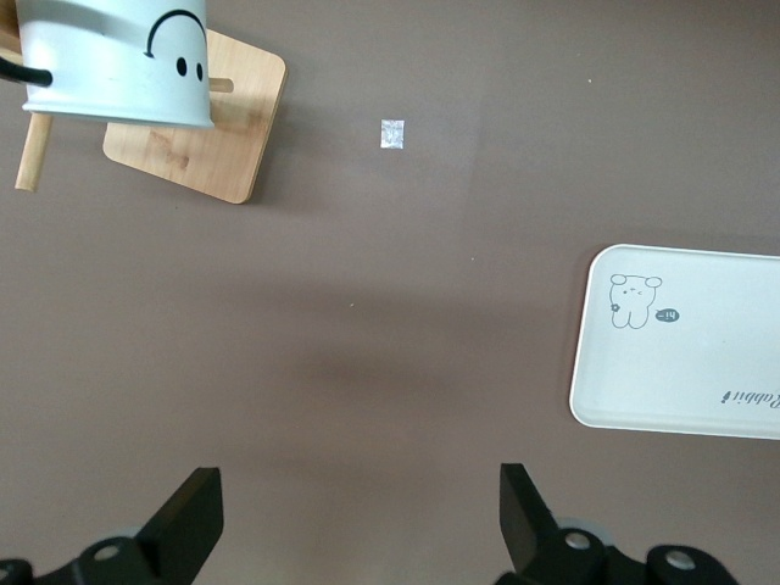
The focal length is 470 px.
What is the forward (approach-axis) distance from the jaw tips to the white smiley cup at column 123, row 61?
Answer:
Close to 8.1 cm.
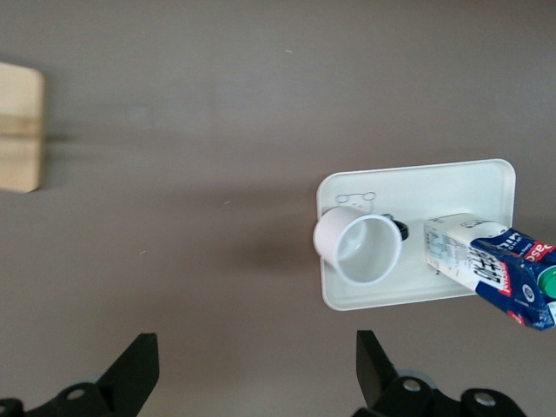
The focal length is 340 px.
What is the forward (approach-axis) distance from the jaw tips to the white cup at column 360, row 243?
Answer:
Close to 35.9 cm.
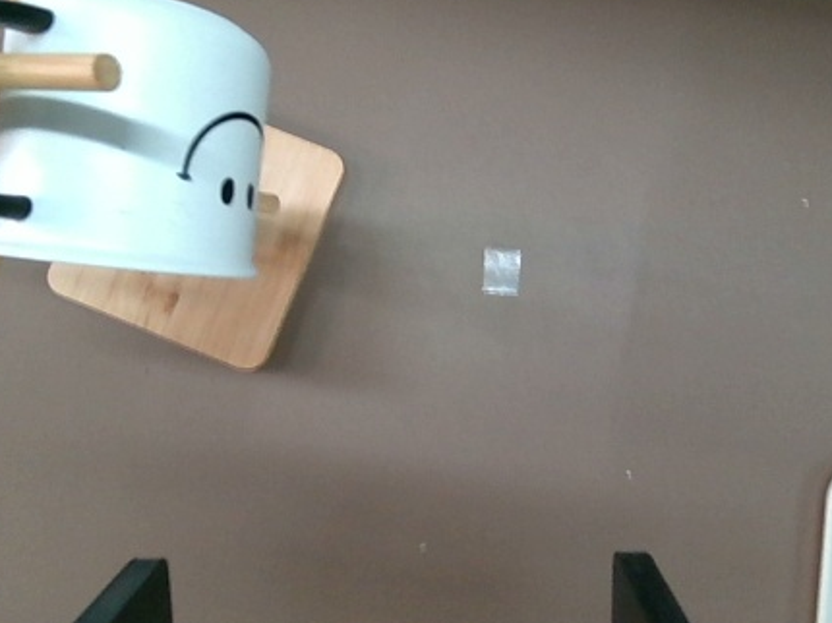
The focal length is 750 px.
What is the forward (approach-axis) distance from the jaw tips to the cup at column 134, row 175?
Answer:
Close to 7.7 cm.
